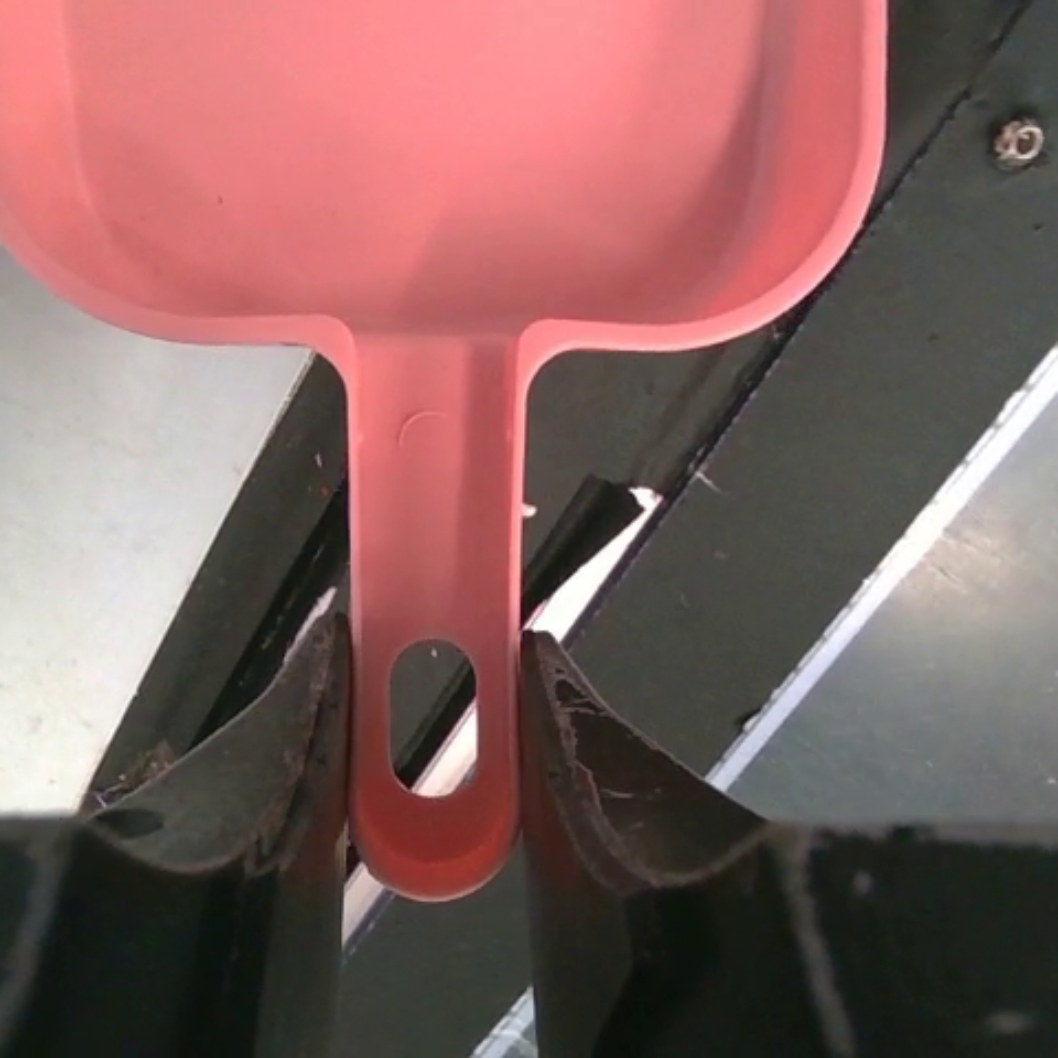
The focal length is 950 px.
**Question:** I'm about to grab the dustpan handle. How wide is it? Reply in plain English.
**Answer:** Maybe 2.4 cm.

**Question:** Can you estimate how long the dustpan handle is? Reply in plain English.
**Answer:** I'd guess 7.8 cm.

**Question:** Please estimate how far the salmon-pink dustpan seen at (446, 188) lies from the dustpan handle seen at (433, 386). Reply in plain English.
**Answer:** Straight line: 4.5 cm.

